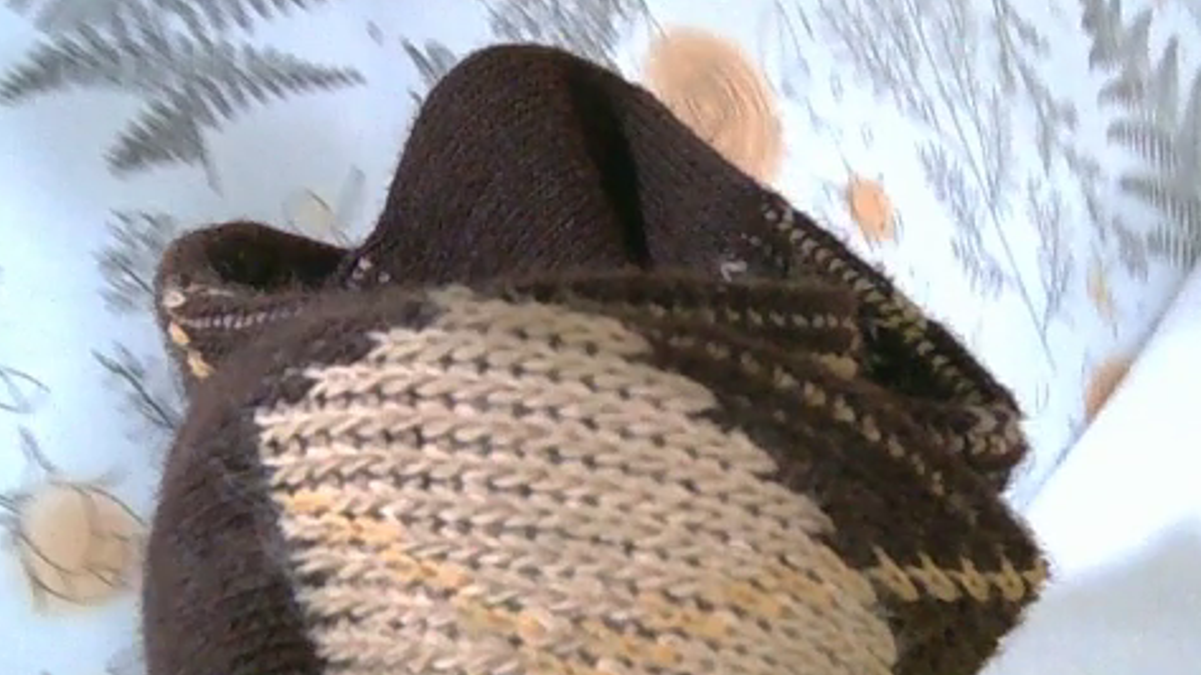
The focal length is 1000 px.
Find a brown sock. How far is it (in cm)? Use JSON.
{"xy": [585, 531], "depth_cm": 4.6}
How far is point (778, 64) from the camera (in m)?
0.249
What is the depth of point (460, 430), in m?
0.047
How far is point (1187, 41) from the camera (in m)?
0.377
